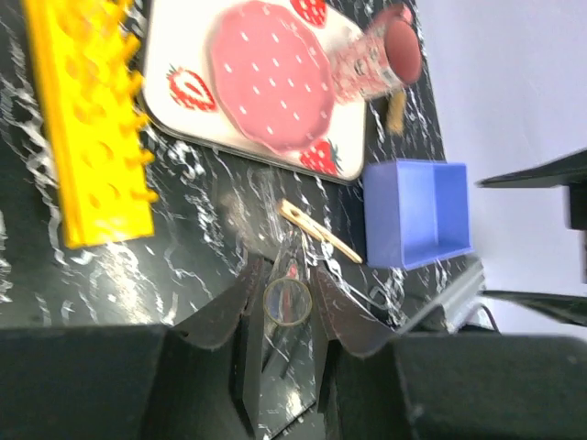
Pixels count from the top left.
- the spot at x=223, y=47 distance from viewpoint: 42.2 cm
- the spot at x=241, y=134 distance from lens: 44.3 cm
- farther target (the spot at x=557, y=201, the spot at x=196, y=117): the spot at x=557, y=201
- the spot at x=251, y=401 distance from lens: 8.3 cm
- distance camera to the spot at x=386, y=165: 55.4 cm
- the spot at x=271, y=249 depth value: 47.9 cm
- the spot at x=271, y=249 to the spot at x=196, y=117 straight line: 18.9 cm
